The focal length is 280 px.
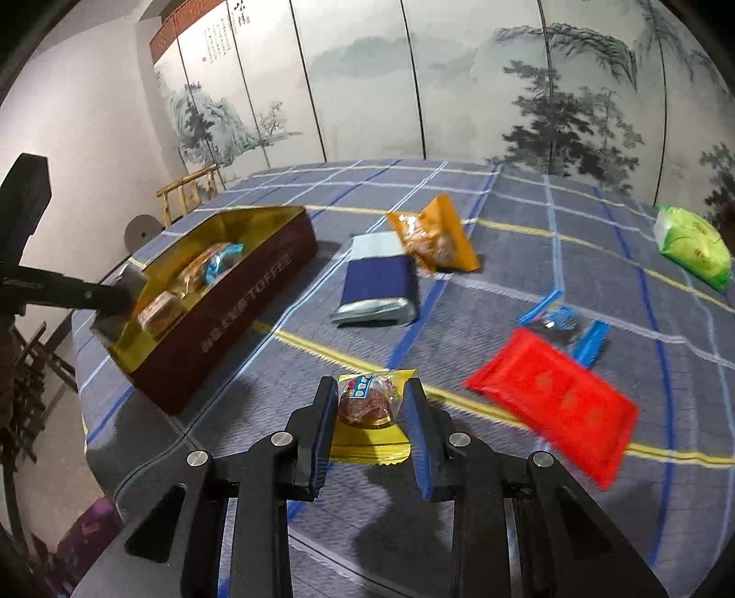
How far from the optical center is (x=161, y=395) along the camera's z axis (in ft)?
0.512

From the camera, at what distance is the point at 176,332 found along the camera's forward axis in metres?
0.165

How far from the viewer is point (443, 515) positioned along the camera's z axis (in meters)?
0.107

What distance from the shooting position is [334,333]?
0.683 ft

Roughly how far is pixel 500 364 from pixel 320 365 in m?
0.118

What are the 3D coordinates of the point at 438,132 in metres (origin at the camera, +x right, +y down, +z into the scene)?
(0.263, -0.679, 0.898)

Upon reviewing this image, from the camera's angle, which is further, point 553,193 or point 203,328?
point 553,193

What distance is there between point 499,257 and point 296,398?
21.4 centimetres

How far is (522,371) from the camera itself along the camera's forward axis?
0.482 ft

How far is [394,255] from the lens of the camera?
0.801 feet

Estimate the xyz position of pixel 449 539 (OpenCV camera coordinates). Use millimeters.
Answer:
(38, 106, 97)

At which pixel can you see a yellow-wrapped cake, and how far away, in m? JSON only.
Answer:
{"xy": [368, 405], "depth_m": 0.117}

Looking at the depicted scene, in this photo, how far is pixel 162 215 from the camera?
2435mm

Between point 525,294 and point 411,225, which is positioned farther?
point 411,225

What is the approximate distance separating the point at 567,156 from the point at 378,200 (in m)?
0.828

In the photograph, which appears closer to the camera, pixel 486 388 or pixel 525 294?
pixel 486 388

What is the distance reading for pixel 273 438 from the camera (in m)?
0.079

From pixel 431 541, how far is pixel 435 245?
0.208 m
